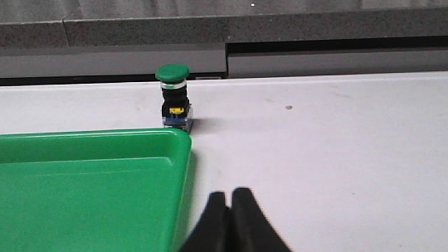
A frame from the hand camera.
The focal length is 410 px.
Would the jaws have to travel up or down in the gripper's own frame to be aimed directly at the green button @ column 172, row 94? It's down in the gripper's frame.
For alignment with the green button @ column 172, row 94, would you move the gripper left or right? Left, as far as I can tell.
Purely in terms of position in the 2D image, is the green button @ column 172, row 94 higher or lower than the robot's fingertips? The green button @ column 172, row 94 is higher in the 2D image.
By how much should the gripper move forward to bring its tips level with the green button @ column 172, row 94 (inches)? 13.2 in in the pointing direction.
